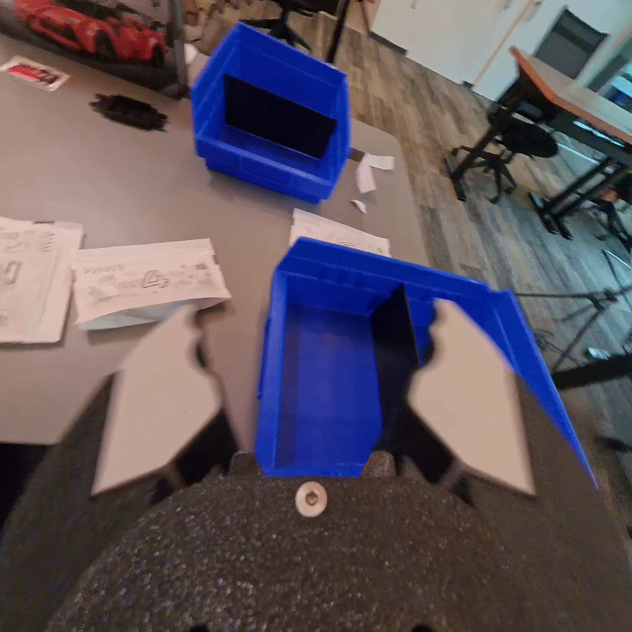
[request] From the viewpoint of this shot, is the black divider @ 396,332 under 73 centimetres away?
[reply] Yes
[request] The surface at 252,148 vs the surface at 25,352: is the first one farther from the camera?
[reply] Yes
[request] What's the 3D distance the black divider @ 396,332 to the surface at 163,263 in centimeters? Just the number.
[reply] 28.4
[request] Check whether the distance from the camera to the surface at 430,88 exceeds 700 centimetres.
[reply] No
[request] Measure how much further back the surface at 545,217 is relative to the surface at 163,263. [centimeters] Just the number.
[reply] 218.4
[request] Which lies at the greater depth: the surface at 269,188 or the surface at 81,248?
[reply] surface at 269,188
